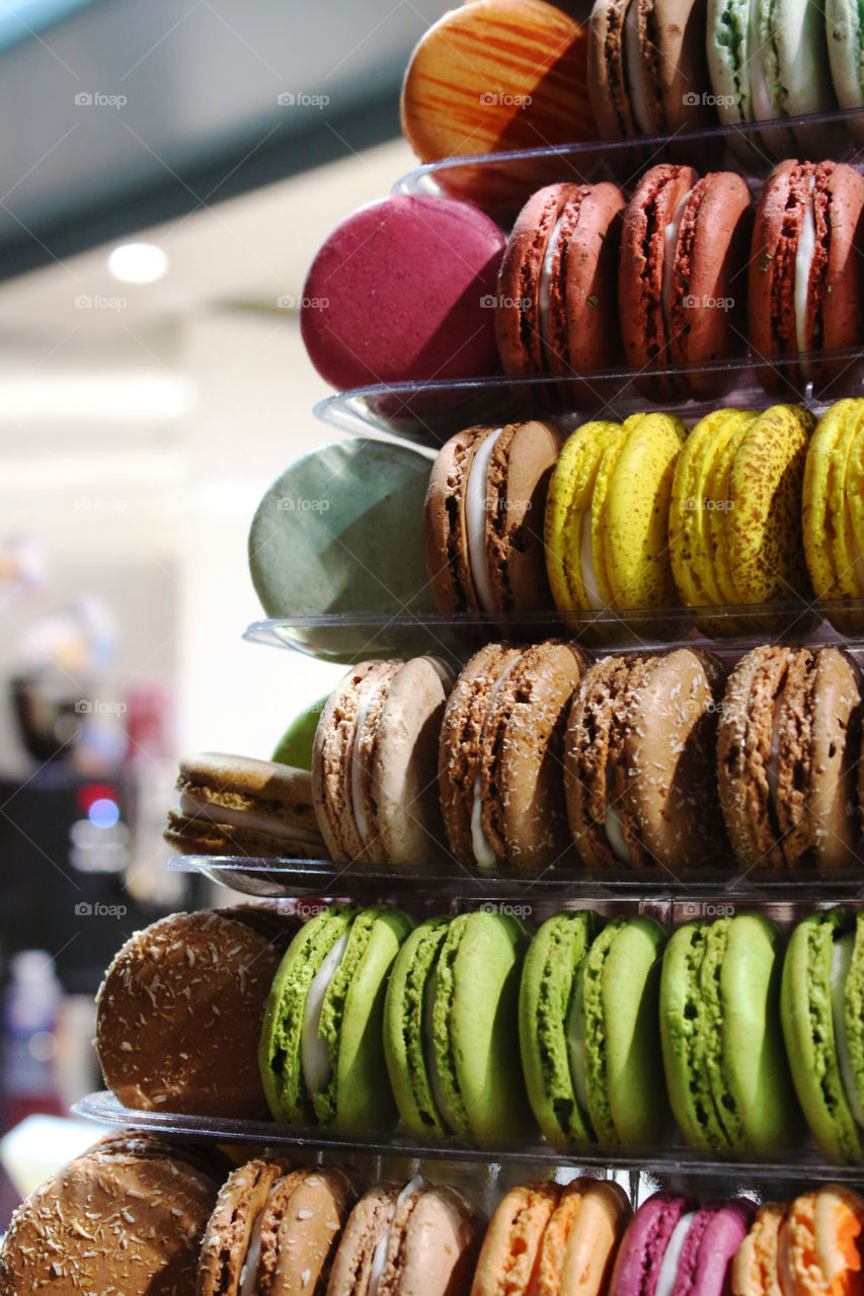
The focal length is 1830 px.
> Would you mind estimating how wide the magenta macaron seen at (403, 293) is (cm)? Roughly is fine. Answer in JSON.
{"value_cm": 4}
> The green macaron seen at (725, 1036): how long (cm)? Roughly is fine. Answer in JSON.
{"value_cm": 4}
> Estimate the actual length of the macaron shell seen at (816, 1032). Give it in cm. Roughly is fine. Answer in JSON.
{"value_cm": 4}
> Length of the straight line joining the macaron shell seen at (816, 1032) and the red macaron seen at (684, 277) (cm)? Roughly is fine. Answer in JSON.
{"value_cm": 15}
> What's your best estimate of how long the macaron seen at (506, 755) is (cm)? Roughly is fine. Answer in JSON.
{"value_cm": 4}
